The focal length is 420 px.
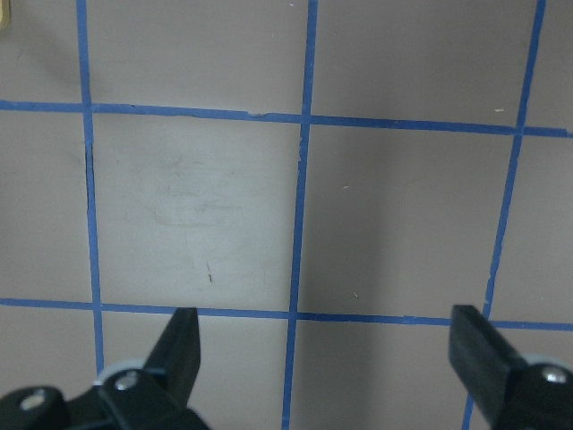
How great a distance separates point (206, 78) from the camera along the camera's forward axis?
45.0cm

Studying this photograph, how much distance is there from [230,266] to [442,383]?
1.032 feet

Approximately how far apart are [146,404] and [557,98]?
0.52 m

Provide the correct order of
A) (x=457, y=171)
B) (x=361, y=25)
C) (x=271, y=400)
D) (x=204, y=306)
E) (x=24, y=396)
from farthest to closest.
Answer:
(x=271, y=400), (x=204, y=306), (x=457, y=171), (x=361, y=25), (x=24, y=396)

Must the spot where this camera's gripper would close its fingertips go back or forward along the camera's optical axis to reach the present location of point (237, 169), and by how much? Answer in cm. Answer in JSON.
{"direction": "forward", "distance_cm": 31.4}

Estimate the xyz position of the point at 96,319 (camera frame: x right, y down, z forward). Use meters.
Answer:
(-0.242, 0.130, 0.514)

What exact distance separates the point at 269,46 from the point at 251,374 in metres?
0.39

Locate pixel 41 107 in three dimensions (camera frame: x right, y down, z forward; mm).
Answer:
(-275, -115, 455)

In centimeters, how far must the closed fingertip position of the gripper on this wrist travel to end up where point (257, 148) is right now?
33.3

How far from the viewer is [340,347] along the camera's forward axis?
52.8 centimetres

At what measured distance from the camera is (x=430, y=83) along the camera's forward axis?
0.46 m

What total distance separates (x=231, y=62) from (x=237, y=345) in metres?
0.34

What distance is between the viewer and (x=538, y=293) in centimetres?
51.4

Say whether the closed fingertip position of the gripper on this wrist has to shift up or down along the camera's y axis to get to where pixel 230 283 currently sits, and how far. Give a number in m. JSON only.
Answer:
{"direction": "down", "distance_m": 0.046}

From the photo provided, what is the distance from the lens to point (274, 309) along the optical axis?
0.52 m

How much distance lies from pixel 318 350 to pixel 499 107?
35.7cm

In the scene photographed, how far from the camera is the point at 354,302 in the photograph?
0.51 metres

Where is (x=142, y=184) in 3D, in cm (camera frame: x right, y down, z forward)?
(-17.1, -3.3, 47.6)

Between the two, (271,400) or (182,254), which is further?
(271,400)

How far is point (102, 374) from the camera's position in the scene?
1.747 feet

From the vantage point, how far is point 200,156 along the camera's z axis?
469 mm

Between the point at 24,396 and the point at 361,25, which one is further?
the point at 361,25

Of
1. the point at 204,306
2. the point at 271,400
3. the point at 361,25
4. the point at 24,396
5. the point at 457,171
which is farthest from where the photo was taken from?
the point at 271,400

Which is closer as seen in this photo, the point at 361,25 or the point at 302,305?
the point at 361,25

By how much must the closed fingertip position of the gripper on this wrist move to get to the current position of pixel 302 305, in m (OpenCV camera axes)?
(-0.001, 0.075, 0.355)

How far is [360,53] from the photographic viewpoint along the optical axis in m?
0.45

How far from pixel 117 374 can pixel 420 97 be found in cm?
43.4
